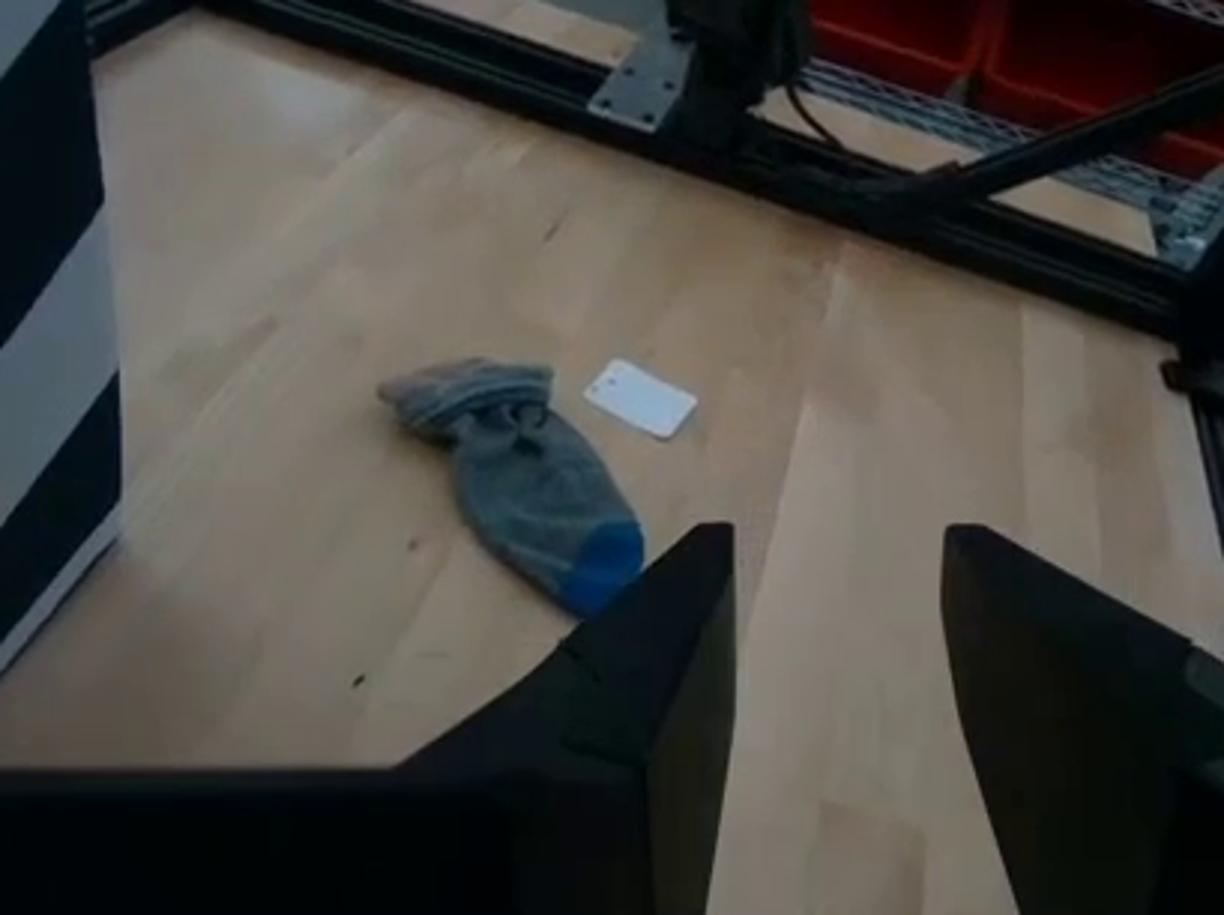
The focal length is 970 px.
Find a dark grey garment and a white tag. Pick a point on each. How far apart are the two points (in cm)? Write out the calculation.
Dark grey garment: at (540, 497), depth ≈ 41.8 cm
White tag: at (650, 405), depth ≈ 49.5 cm
Difference across the image ≈ 5.6 cm
Depth difference = 49.5 - 41.8 = 7.7 cm
Straight-line distance = sqrt(difference across the image^2 + depth difference^2) = sqrt(5.6^2 + 7.7^2) = 9.5 cm
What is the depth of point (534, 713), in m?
0.06
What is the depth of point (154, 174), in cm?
52.2
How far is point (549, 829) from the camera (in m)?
0.04
